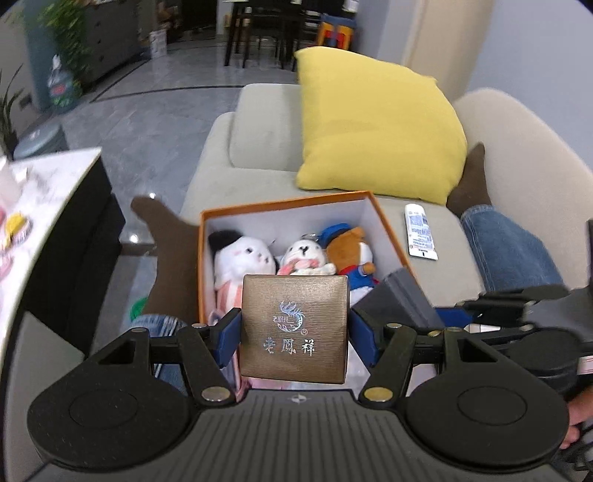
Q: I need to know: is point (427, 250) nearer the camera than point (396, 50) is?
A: yes
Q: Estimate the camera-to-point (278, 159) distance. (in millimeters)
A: Around 576 mm.
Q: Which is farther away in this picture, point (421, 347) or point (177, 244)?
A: It would be point (177, 244).
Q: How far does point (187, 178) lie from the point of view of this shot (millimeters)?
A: Looks like 1103 mm.
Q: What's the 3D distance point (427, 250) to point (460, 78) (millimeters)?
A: Roughly 2040 mm.
